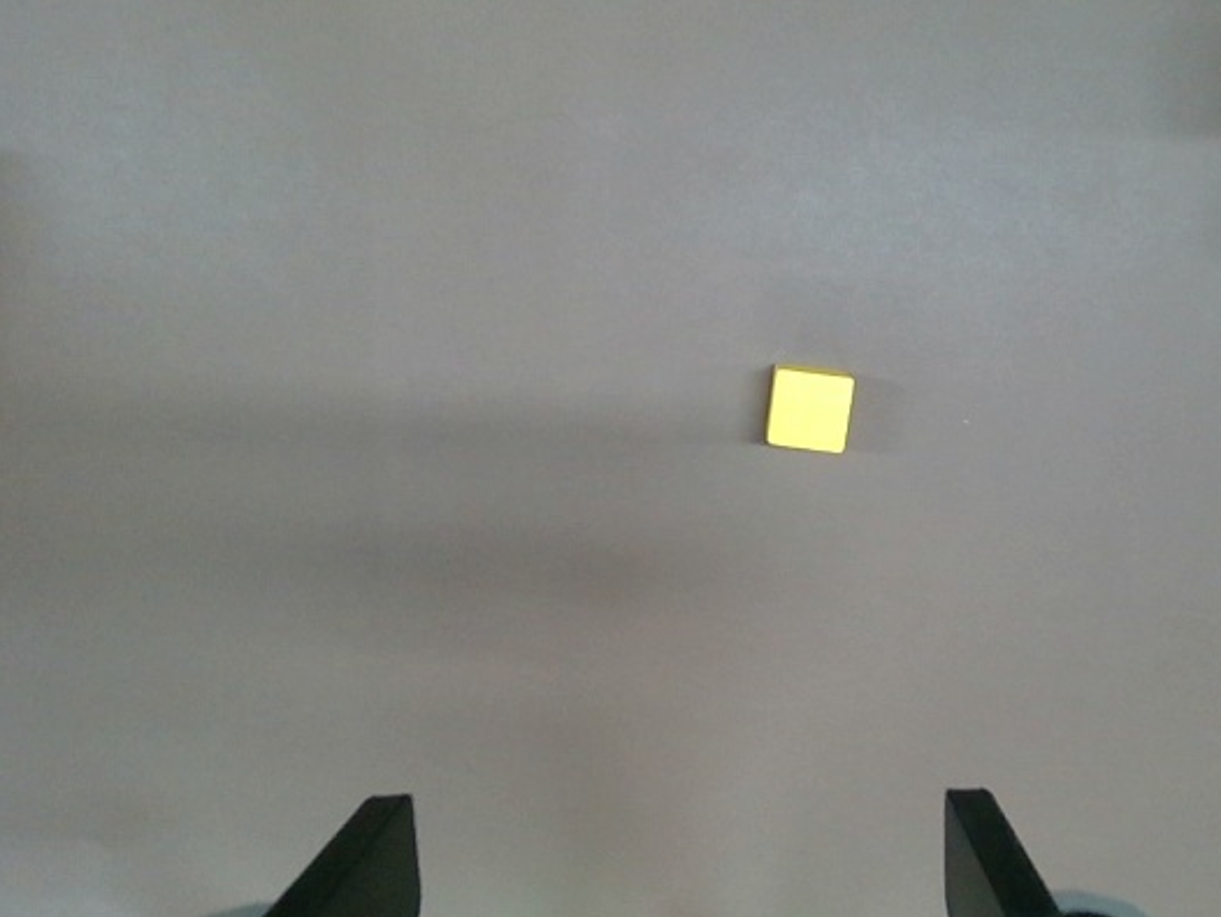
A grasp on the small bright yellow cube at pixel (811, 398) requires a jaw opening of about 0.050m.
